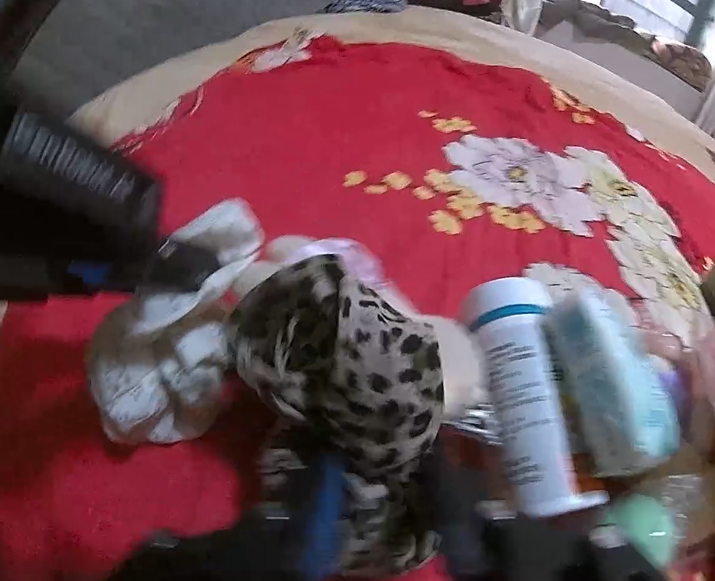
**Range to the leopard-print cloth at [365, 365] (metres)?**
about 0.092 metres

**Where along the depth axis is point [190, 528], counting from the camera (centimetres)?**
about 11.3 centimetres

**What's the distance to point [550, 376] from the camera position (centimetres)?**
about 13.4 centimetres

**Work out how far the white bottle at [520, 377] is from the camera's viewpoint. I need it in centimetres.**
about 13.7 centimetres

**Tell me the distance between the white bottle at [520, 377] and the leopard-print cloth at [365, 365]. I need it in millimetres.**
about 79 millimetres

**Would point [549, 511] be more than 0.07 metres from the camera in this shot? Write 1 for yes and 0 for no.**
1

